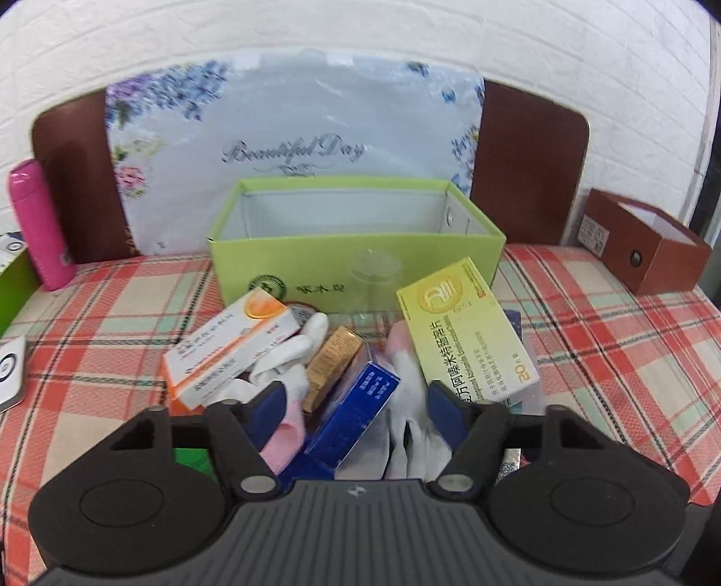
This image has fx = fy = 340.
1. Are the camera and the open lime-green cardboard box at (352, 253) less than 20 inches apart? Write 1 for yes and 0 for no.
1
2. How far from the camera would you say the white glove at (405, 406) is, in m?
About 0.197 meters.
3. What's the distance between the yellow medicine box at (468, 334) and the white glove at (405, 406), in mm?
About 63 millimeters.
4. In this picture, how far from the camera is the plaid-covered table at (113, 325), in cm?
About 29.9 centimeters.
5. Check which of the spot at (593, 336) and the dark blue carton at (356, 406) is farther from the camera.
The spot at (593, 336).
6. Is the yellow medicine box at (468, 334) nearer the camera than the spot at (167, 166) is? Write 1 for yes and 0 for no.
1
